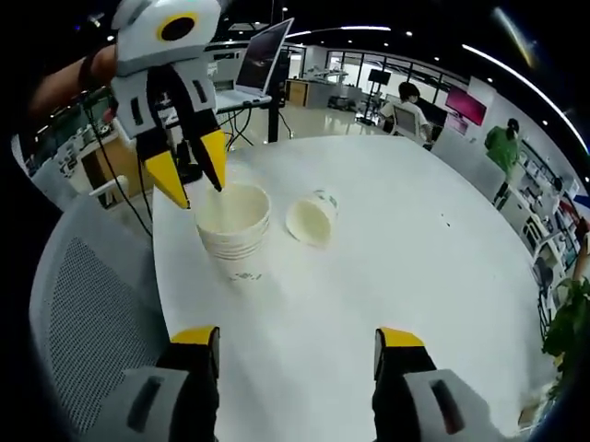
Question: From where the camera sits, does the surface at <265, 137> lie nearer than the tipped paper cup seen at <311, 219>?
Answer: nope

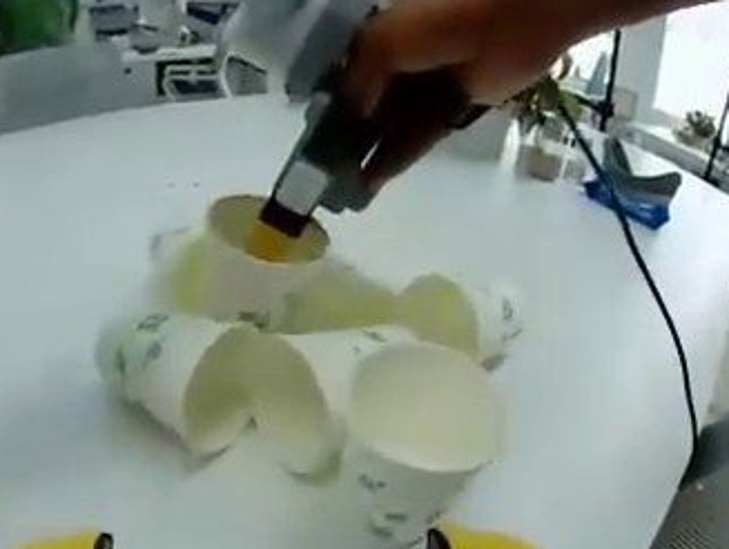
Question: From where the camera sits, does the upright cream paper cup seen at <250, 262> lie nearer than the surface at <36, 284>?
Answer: yep

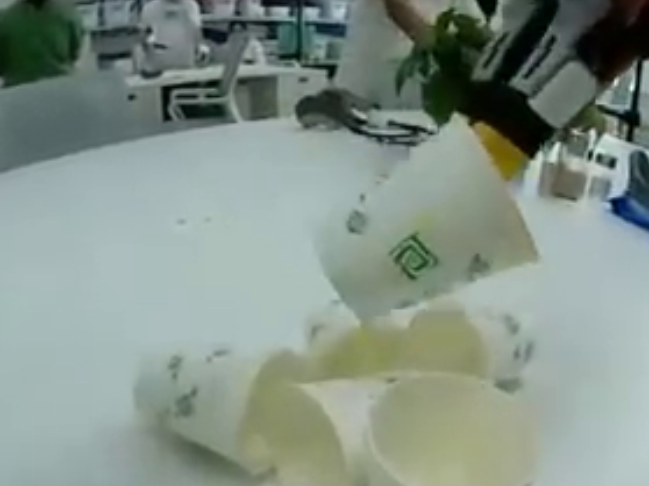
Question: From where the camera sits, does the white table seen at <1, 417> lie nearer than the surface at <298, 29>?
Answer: yep

